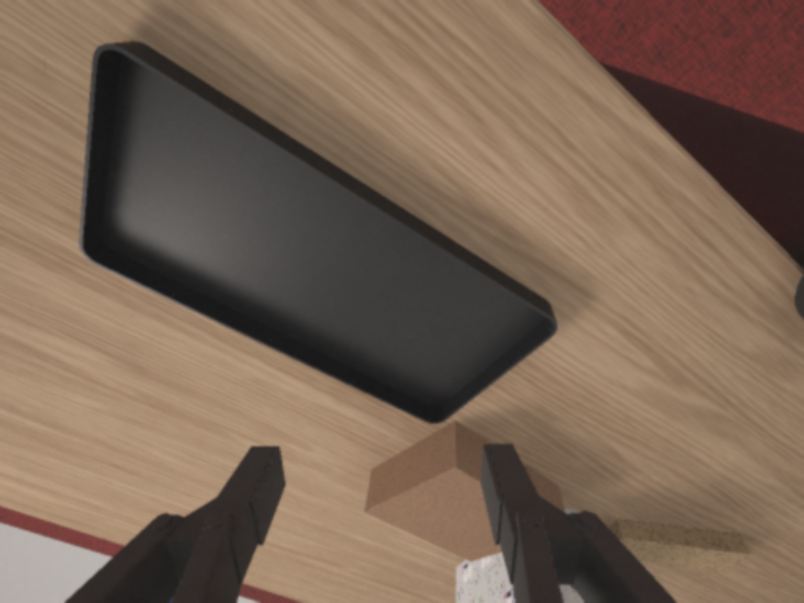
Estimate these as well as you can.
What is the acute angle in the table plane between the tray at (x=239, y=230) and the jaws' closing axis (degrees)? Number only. 33
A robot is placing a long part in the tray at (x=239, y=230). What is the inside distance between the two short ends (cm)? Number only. 27
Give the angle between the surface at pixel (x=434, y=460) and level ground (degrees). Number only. 90
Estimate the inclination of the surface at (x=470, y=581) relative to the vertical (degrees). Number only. 0
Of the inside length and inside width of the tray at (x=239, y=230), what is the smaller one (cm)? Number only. 13
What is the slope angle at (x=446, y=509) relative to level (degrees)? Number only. 0
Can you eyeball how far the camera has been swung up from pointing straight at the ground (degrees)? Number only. 38
